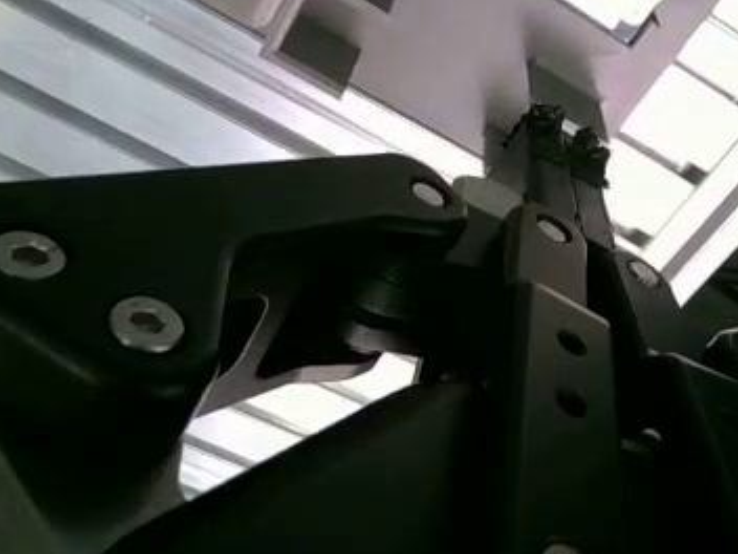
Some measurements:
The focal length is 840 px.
Is the gap between the camera and the spot at pixel (55, 221) smaller than 0.04 meters? Yes or no?
=> No
Seen from the camera, which is farther off, the spot at pixel (179, 57) or the spot at pixel (590, 219)?
=> The spot at pixel (179, 57)
The spot at pixel (179, 57) to the spot at pixel (590, 462), how far?
=> 0.311 meters
What's the camera's distance to the spot at pixel (252, 99)?
=> 0.359 meters
Which is nearer in depth, the spot at pixel (271, 99) or the spot at pixel (590, 462)?
=> The spot at pixel (590, 462)
I'm wondering how far the spot at pixel (271, 99) is from the spot at pixel (252, 99).
=> 0.008 meters
In this image, is the spot at pixel (175, 189) over 0.06 meters away from the camera? Yes or no?
=> Yes
Tell me the distance between the spot at pixel (55, 221) and the spot at pixel (590, 219).
=> 0.093 meters
